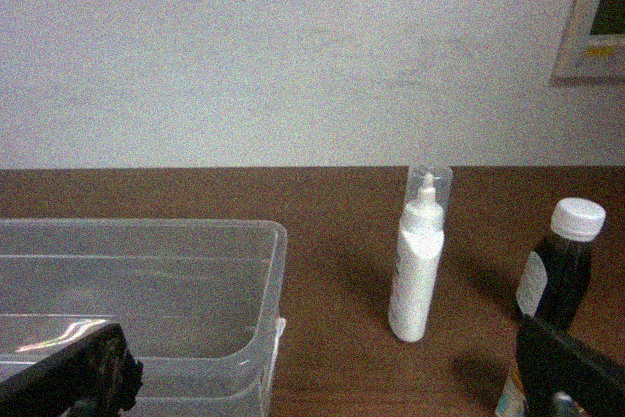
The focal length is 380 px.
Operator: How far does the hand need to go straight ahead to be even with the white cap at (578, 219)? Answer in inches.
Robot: roughly 6.4 inches
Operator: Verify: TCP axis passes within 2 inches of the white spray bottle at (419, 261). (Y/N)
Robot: N
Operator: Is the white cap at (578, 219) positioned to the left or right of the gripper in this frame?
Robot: right
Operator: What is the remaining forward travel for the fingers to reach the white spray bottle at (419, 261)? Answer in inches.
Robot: roughly 5.9 inches
